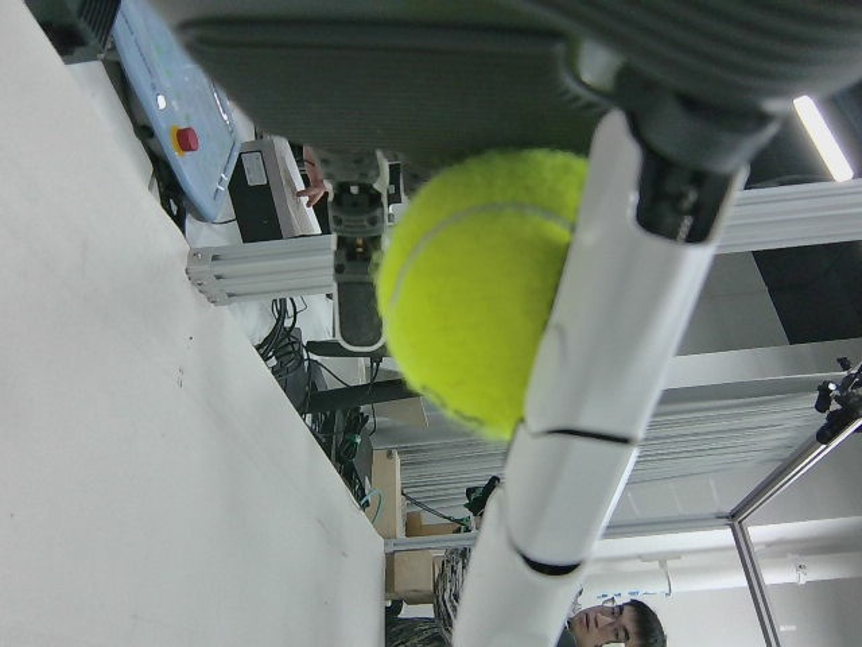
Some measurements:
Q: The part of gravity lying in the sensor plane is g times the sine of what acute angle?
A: 87 degrees
